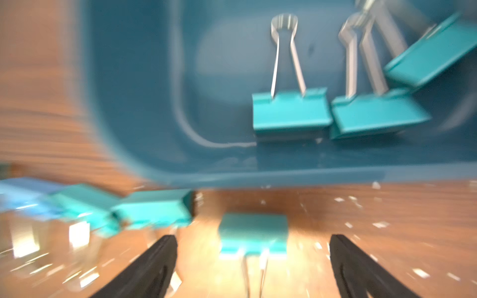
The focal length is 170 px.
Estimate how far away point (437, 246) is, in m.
0.128
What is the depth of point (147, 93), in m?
0.121
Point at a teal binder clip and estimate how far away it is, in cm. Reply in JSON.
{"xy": [292, 110], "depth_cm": 12.1}
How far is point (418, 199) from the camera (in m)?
0.130
